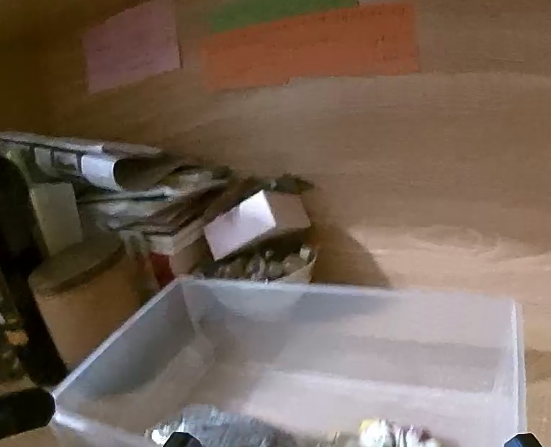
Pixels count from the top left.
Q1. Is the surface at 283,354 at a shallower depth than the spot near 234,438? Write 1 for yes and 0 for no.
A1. 0

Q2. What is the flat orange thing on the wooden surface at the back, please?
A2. A piece of orange paper

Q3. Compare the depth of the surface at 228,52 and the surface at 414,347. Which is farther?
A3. surface at 228,52

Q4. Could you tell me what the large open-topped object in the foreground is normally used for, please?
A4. Storing and carrying items

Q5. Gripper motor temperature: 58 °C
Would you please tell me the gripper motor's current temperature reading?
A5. The gripper motor temperature is 58 °C.

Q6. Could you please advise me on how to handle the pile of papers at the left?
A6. Support the pile from underneath and keep it level so the loose sheets don't slide off.

